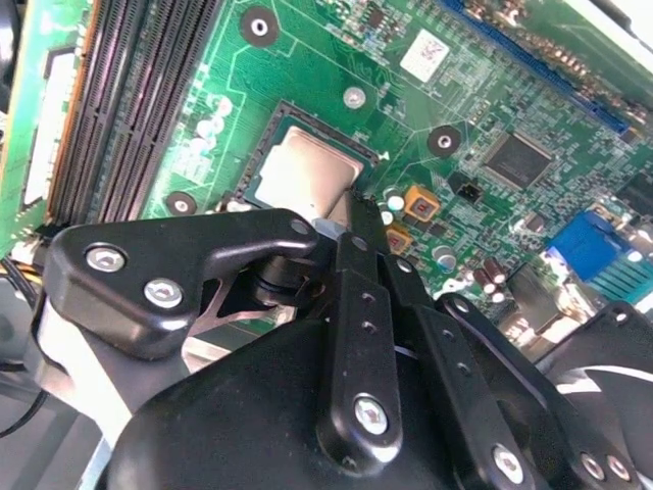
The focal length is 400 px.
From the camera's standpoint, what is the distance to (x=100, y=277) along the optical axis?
0.07 m

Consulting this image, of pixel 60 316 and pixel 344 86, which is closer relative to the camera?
pixel 60 316

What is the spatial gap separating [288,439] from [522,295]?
14.4 cm

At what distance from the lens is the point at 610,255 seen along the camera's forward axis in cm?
14.6

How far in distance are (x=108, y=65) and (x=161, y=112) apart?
0.02 m

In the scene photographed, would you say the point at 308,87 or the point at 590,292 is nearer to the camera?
the point at 308,87

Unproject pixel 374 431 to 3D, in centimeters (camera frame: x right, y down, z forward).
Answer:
(0.8, 2.9, 6.2)

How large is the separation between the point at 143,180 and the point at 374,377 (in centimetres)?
12.4

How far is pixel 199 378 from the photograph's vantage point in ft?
0.21

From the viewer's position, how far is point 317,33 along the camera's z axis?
0.430 ft

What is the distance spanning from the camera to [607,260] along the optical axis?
0.15m

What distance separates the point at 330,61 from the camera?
13.6cm

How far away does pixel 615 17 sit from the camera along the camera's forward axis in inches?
2.58

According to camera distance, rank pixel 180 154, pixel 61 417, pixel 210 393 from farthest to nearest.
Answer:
pixel 61 417 > pixel 180 154 > pixel 210 393

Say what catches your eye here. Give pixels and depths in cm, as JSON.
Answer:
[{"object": "cpu", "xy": [303, 174], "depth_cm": 15.1}, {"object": "green motherboard", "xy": [429, 91], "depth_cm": 14.1}]

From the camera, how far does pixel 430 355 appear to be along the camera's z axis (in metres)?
0.09

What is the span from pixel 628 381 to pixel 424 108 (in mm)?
108

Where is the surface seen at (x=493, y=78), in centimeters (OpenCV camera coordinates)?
(5.8, -5.7, 13.8)
